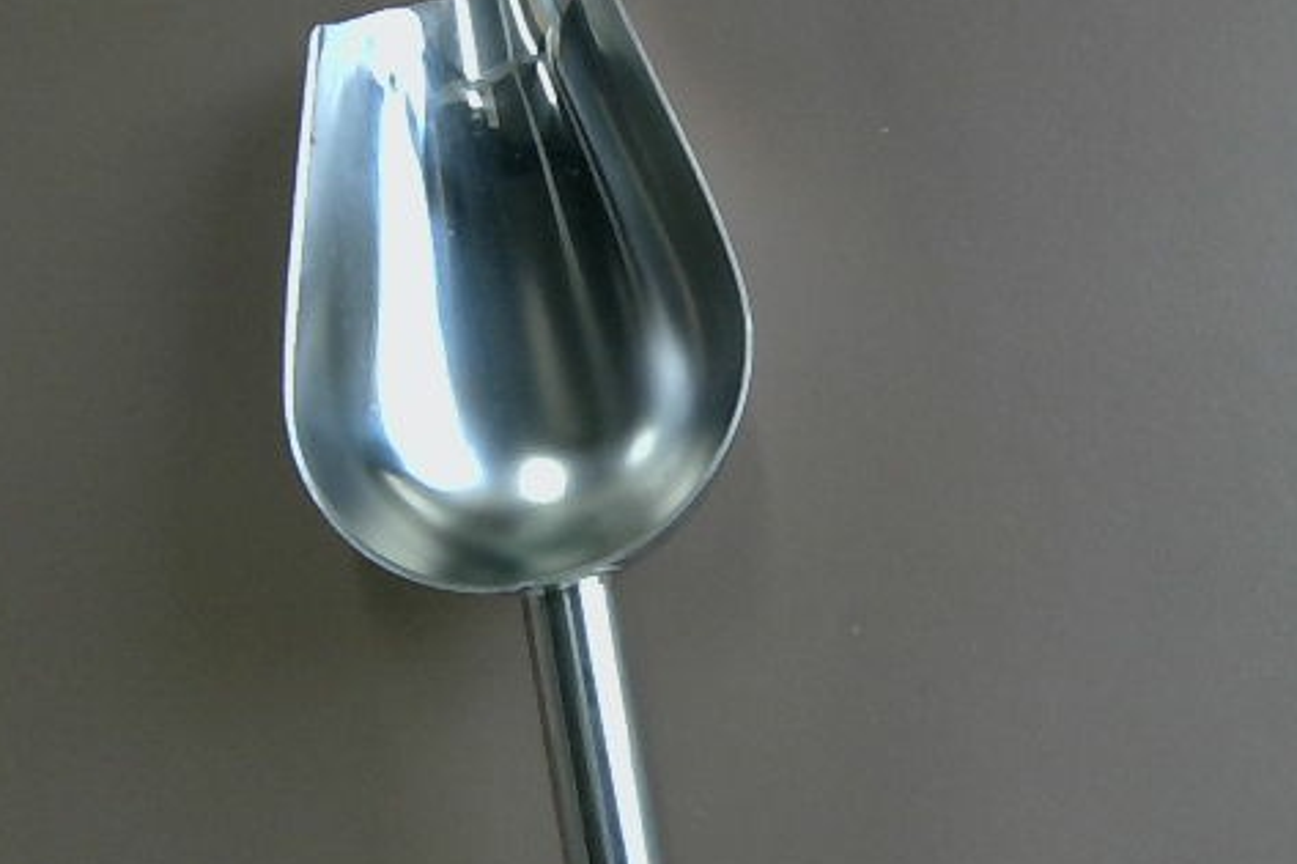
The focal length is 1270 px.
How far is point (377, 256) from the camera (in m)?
0.283
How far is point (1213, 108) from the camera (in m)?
0.299
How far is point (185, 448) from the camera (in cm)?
30.6
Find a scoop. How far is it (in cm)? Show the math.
Location: (516, 382)
Endpoints: (302, 475), (711, 475)
Apparent size = 711 - 302 = 409 px
Physical size ≈ 8.5 cm
Distance from the camera = focal length · physical size / apparent size = 1270 · 8.5 / 409 = 26.4 cm
